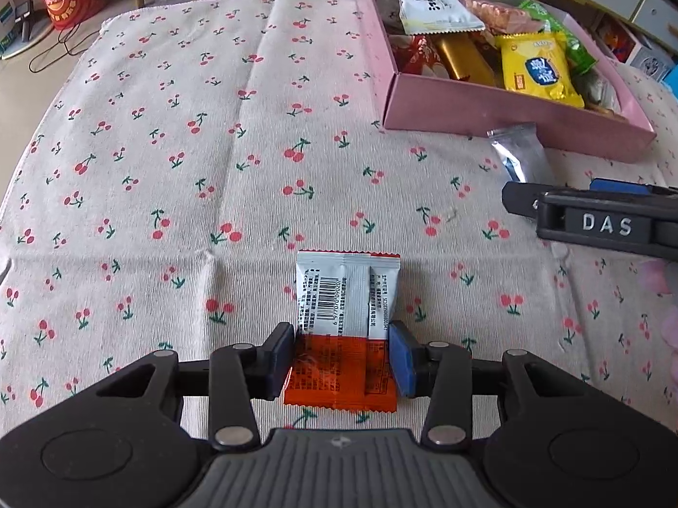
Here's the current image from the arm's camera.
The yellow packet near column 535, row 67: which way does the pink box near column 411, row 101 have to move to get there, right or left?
Right.
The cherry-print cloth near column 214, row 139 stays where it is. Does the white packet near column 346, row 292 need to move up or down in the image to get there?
Up.
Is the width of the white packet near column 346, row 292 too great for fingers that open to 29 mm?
Yes.
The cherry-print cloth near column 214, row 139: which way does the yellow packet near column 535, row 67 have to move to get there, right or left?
Left.
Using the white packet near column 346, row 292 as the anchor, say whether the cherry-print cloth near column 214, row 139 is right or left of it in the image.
Left.
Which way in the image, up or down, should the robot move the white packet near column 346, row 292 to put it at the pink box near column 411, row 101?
Up.
